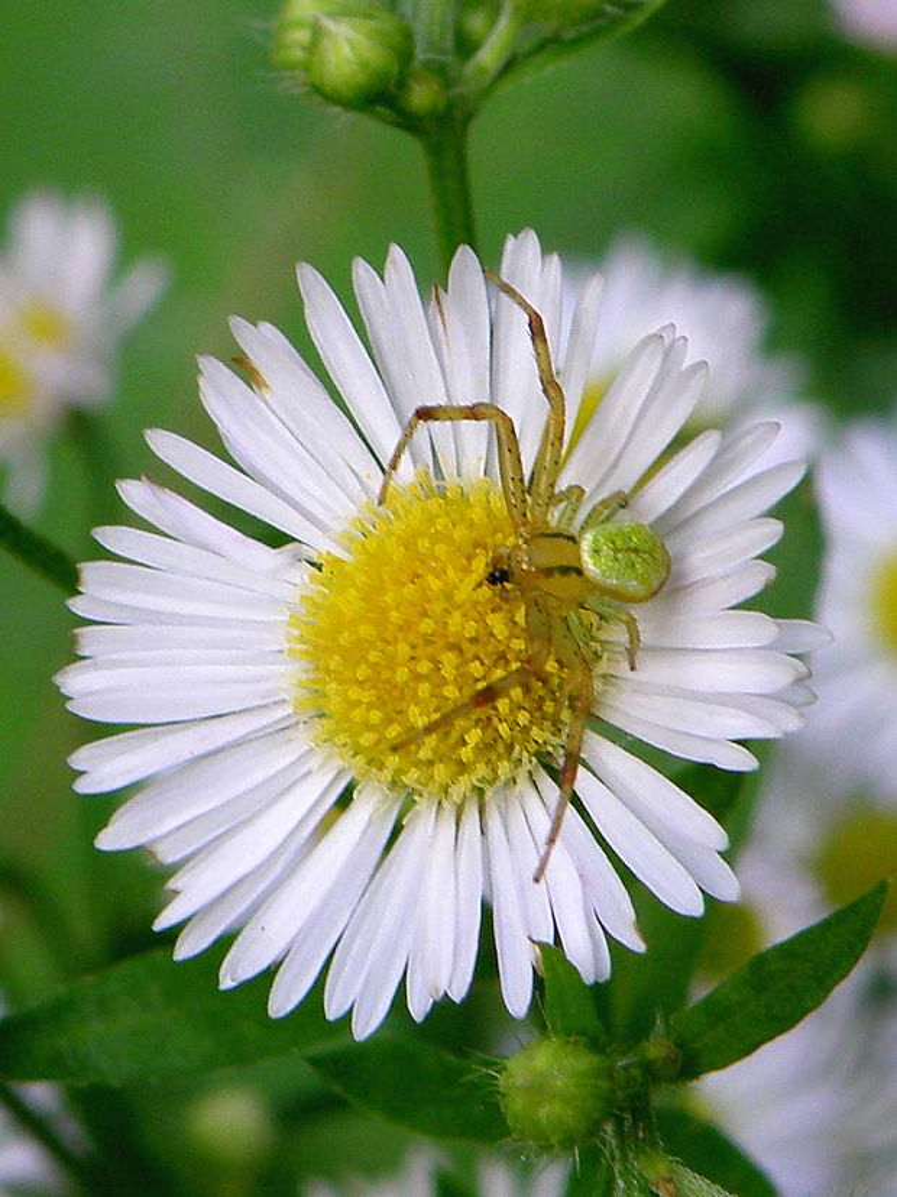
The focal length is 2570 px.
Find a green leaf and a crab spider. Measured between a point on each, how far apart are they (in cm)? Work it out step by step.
Green leaf: pixel (774, 989), depth ≈ 5.3 cm
Crab spider: pixel (551, 562), depth ≈ 6.2 cm
Gap in the image plane ≈ 1.0 cm
Depth gap = 6.2 - 5.3 = 0.9 cm
Straight-line distance = sqrt(gap in the image plane^2 + depth gap^2) = sqrt(1.0^2 + 0.9^2) = 1.3 cm
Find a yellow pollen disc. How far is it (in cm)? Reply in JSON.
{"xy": [423, 647], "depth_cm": 5.9}
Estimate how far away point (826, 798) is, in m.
0.081
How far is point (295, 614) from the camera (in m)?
0.061
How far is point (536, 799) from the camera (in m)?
0.058
